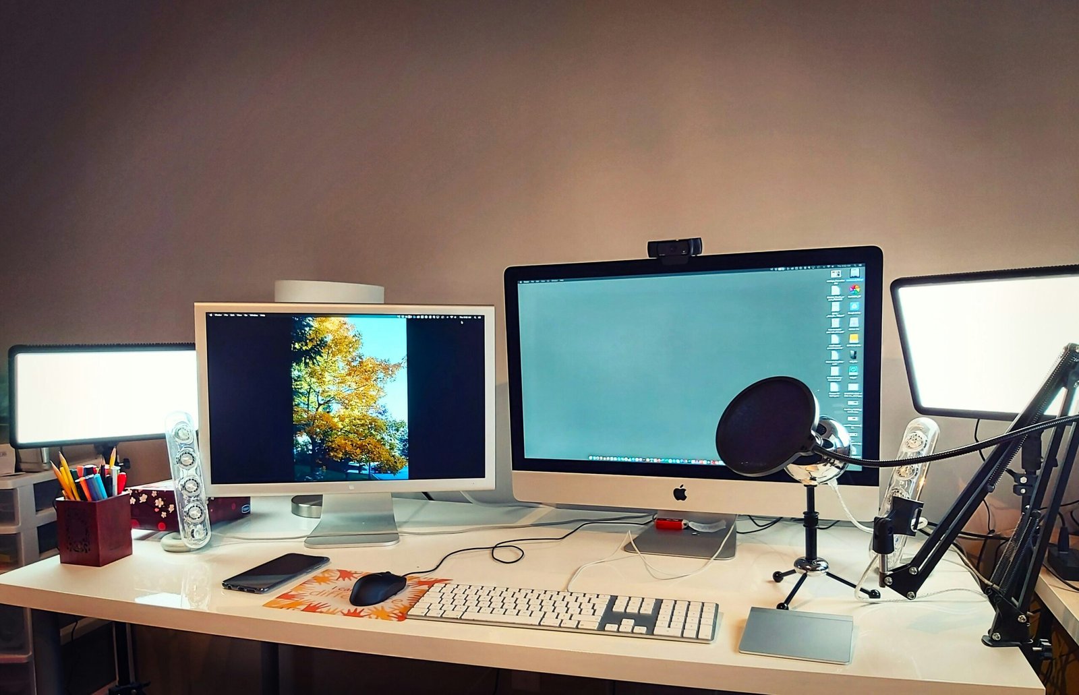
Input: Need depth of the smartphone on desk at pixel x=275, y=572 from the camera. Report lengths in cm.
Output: 130.2 centimetres
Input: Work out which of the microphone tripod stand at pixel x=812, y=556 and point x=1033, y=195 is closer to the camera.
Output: the microphone tripod stand at pixel x=812, y=556
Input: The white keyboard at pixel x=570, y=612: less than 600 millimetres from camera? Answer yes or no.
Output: no
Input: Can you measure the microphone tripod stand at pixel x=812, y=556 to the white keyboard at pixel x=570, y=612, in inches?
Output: 14.3 inches
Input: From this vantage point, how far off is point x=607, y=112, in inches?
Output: 66.6 inches
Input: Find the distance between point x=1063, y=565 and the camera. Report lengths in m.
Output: 1.275 metres
